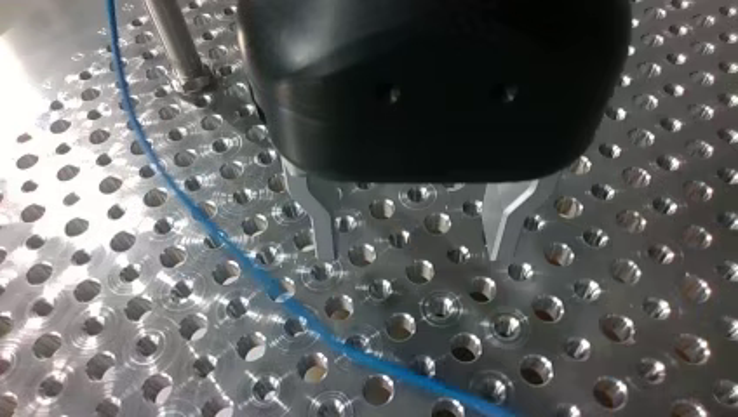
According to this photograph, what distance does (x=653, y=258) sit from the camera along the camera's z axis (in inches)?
6.64

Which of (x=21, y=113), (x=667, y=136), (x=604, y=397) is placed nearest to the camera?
(x=604, y=397)

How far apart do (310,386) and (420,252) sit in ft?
0.180

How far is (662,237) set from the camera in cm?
17.2

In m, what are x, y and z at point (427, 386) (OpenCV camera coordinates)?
(0.015, 0.046, 0.149)

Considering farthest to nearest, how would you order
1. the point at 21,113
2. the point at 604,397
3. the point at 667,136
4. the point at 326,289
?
the point at 21,113, the point at 667,136, the point at 326,289, the point at 604,397

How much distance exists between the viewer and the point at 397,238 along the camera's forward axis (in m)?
0.179

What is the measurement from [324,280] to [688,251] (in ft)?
0.381

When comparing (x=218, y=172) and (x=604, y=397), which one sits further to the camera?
(x=218, y=172)

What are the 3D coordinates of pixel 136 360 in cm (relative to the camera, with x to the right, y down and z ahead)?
(-7.1, 4.1, 15.9)

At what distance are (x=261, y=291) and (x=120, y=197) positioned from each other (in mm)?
70

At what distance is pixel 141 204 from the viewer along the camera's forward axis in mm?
193

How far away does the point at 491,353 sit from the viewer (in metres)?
0.153

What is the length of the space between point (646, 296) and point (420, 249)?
7.0 cm

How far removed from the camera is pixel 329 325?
0.161m

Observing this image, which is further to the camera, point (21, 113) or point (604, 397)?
point (21, 113)

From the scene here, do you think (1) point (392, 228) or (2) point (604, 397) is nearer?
(2) point (604, 397)

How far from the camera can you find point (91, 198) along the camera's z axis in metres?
0.196

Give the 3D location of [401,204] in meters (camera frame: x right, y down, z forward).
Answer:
(0.009, -0.007, 0.186)

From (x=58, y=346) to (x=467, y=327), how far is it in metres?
0.125

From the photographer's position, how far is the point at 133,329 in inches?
6.48

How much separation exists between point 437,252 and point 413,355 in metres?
0.036

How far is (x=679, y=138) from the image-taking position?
0.195m
